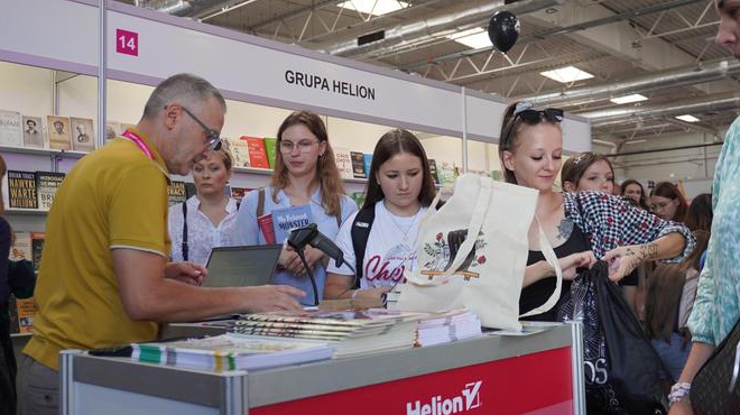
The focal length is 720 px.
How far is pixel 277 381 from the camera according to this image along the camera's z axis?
3.25ft

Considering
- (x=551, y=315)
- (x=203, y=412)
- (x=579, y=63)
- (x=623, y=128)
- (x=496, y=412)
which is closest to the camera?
(x=203, y=412)

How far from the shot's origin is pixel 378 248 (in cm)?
254

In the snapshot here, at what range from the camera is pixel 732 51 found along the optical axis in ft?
3.67

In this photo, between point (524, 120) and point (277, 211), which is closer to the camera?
point (524, 120)

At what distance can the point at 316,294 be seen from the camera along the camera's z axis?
2324mm

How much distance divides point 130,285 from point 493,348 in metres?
0.76

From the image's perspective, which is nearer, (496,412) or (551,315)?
(496,412)

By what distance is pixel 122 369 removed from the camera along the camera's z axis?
1.12 m

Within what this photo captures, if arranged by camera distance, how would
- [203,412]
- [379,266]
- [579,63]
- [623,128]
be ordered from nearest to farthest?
[203,412], [379,266], [579,63], [623,128]

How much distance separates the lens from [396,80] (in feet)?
16.1

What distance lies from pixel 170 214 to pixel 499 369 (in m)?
2.36

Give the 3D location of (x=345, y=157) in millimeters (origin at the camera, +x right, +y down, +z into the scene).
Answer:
(-185, -384, 5547)

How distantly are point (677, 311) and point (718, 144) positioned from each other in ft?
56.5

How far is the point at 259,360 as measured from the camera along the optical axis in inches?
39.3

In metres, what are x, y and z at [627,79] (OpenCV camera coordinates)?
(4.64, -2.31, 13.02)

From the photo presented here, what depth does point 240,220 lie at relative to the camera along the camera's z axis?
2.88m

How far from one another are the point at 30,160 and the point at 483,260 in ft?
11.3

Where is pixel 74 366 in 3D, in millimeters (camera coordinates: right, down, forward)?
(-501, 269, 1224)

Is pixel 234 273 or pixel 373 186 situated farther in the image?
pixel 373 186

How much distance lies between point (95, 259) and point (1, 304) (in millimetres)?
1380

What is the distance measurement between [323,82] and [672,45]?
1111 centimetres

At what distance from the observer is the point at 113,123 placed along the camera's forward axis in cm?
445
